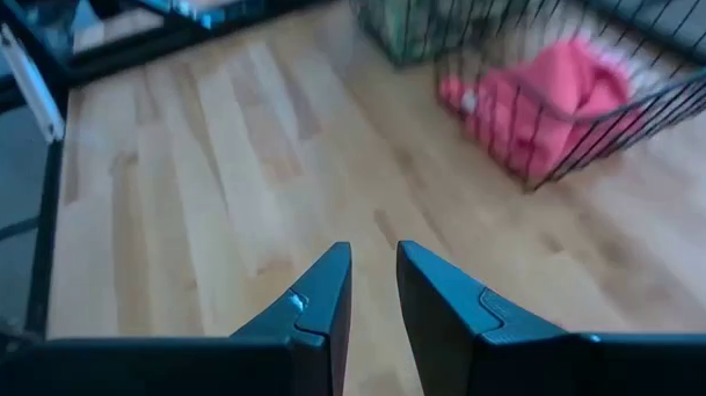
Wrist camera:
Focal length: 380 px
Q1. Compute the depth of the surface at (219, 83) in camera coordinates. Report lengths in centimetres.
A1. 53.0

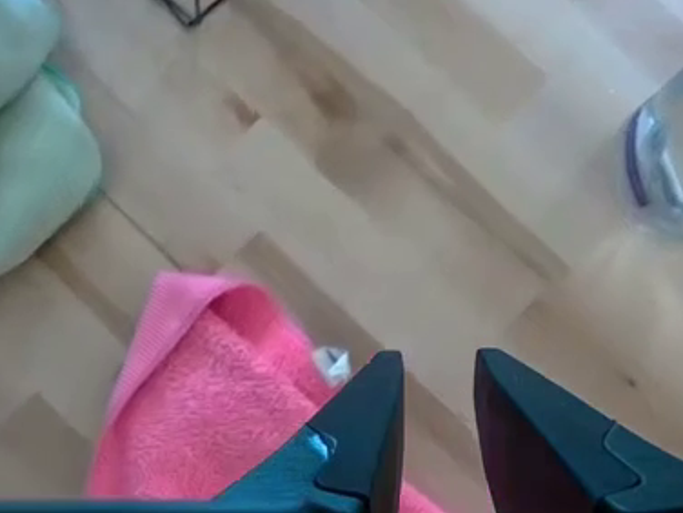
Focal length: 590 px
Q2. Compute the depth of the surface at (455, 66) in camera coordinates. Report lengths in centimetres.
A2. 33.6

